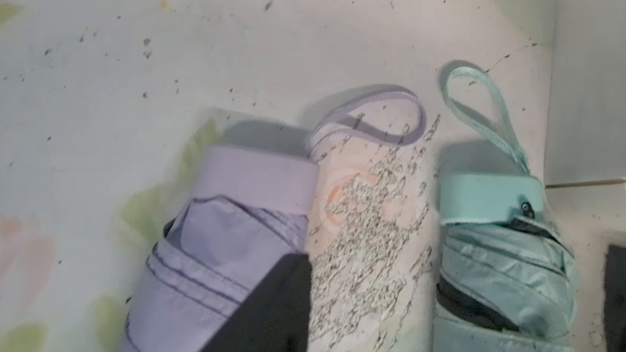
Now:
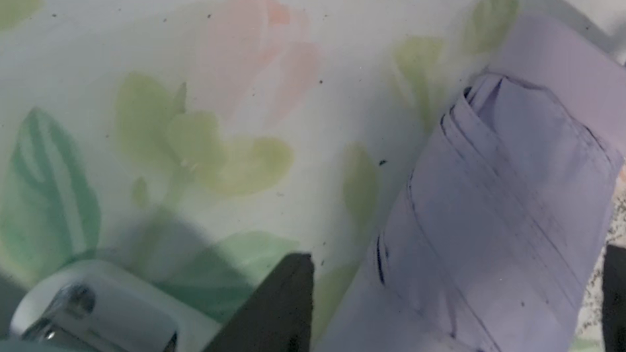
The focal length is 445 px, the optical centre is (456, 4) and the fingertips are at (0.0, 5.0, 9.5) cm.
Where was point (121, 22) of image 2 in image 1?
out of view
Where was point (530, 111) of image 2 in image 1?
[210, 215]
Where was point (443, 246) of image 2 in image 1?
[152, 349]
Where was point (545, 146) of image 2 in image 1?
[219, 238]
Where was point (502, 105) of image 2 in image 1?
[188, 224]
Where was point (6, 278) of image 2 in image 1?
out of view
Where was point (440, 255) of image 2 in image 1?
out of view
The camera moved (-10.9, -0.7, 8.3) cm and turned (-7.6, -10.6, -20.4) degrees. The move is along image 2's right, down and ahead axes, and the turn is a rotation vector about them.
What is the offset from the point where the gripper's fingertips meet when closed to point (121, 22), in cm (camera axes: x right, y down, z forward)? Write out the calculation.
In image 1: out of view, so can't triangulate
Depth by eye ≈ 13.5 cm
Right of the camera = (x − centre x) × depth / focal length = (121 − 456) × 13.5 / 445 = -10.2 cm
Down from the camera = (y − centre y) × depth / focal length = (22 − 4) × 13.5 / 445 = 0.5 cm
From the fingertips = (right, down, depth) − fingertips = (-10.2, 0.5, 13.5) − (0.0, 5.0, 9.5) = (-10.2, -4.5, 4.0) cm
Between the fingers? no
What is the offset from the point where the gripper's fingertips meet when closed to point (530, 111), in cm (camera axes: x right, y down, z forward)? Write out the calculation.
In image 1: (210, 215)
Lens distortion: small
With the camera's turn undone = (210, 215) rotated by (7.6, 10.6, 20.4) degrees = (274, 61)
Parallax in x = 274 − 530 = -256 px
Pixels from centre = 274 − 456 = -182 px
Depth = (focal length × move right − pixels from centre × move ahead) / parallax = (445 × (-10.9) − (-182) × 8.3) / (-256) = (-4850.5 − (-1510.6)) / (-256) = -3339.9 / (-256) = 13.0 cm
Right of the camera ≈ 2.2 cm
Down from the camera ≈ 2.9 cm
From the fingertips = (right, down, depth) − fingertips = (2.2, 2.9, 13.0) − (0.0, 5.0, 9.5) = (2.2, -2.1, 3.5) cm
Between the fingers? no
